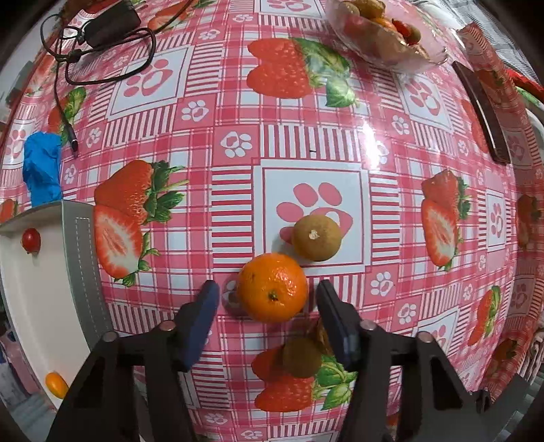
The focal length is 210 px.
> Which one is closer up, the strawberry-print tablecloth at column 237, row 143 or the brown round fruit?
brown round fruit
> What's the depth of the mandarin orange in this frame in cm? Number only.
9.7
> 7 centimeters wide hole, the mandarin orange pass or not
yes
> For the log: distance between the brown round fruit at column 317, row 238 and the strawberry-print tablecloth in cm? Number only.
7.7
